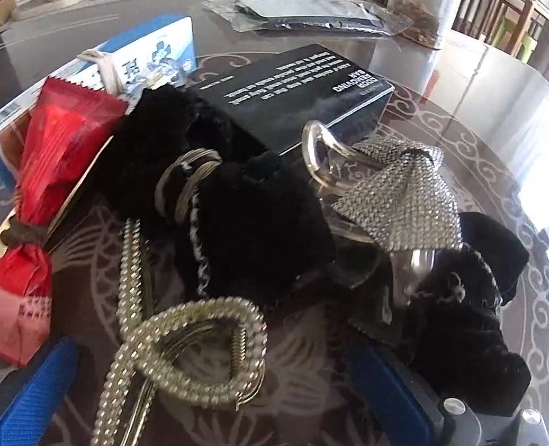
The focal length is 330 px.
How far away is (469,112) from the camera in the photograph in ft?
0.796

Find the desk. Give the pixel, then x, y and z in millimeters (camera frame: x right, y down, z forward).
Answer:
(459, 98), at (177, -115, 254)

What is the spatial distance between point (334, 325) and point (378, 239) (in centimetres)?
4.9

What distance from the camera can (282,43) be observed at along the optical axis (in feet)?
0.809

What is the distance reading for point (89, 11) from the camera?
27.8cm

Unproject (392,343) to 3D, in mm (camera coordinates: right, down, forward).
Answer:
(43, 41, 106)

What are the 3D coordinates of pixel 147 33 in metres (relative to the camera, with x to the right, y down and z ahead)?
(-0.065, -0.107, 0.149)

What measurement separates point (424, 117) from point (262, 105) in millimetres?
148

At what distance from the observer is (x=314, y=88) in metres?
0.148

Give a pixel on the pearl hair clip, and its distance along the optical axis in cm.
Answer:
(189, 363), 10.4 cm

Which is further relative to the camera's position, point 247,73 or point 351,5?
point 351,5

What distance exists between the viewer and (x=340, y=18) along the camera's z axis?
0.945ft

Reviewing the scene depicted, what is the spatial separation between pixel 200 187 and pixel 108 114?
0.066 m

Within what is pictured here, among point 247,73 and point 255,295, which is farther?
point 247,73

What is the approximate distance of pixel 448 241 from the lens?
0.257 ft

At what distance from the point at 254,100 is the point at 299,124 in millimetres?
23

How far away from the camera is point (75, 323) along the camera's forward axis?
0.337 feet

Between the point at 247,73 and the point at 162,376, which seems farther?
the point at 247,73

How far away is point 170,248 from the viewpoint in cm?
12.7
